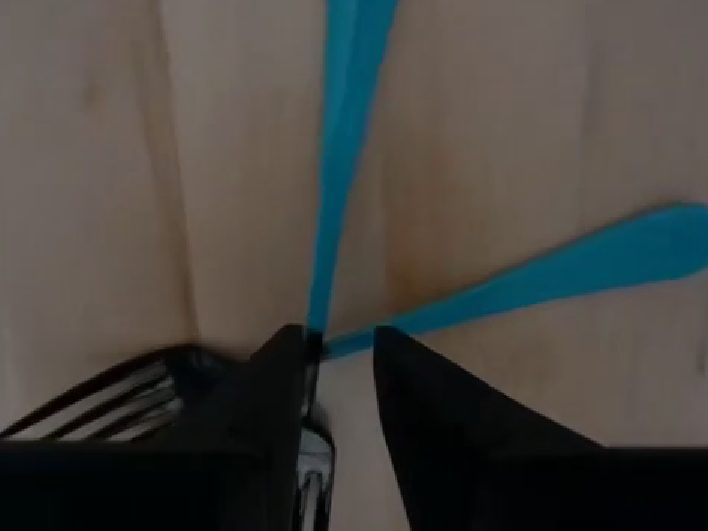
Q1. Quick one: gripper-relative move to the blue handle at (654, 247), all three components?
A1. Roughly 8.0 cm to the right, 1.8 cm up and 2.0 cm forward.

